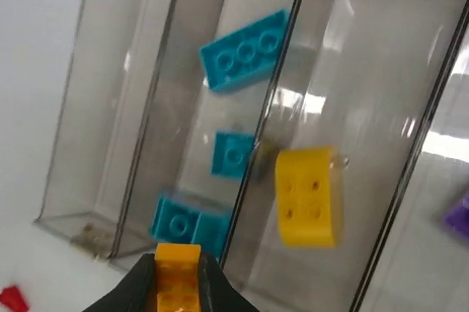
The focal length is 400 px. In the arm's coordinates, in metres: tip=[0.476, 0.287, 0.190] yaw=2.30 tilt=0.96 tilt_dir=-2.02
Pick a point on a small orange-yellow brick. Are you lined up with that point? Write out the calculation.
Small orange-yellow brick: pixel (177, 286)
Where the gripper would land, going straight down: (179, 261)
Offset right in the image: about 0.000 m
Offset up in the image: about -0.009 m
Image right, in the arm's axes = (cos(yaw), sin(yaw)) = (cos(2.30), sin(2.30)) = (-0.666, 0.746)
Image up, in the arm's axes = (-sin(yaw), cos(yaw)) = (-0.746, -0.666)
Move = offset right * image right + offset up * image up = 0.000 * (-0.666, 0.746) + (-0.009) * (-0.746, -0.666) = (0.007, 0.006) m
Goal = tip + move = (0.476, 0.287) + (0.007, 0.006) = (0.483, 0.293) m
Length of the move = sqrt(0.007^2 + 0.006^2) = 0.009 m
Lined up (within 0.02 m)? 0.009 < 0.02, so yes
